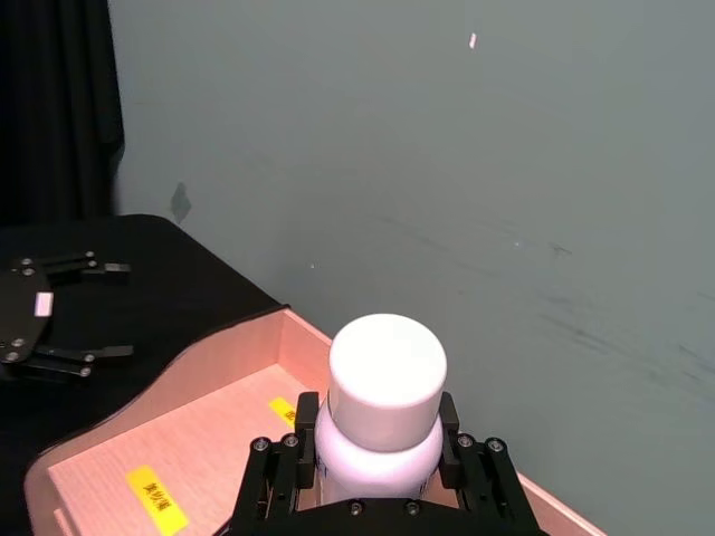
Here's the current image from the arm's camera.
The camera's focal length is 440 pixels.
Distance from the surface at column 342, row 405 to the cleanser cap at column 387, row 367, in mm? Close to 16 millimetres.
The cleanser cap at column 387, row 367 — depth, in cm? It's about 12.2 centimetres away.
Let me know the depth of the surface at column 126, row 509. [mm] I'd say 240 millimetres.
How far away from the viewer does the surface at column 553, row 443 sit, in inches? The camera is 15.7 inches from the surface at column 553, row 443.
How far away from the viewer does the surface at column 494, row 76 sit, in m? 0.365 metres or so.
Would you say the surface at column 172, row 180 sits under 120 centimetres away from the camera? Yes.
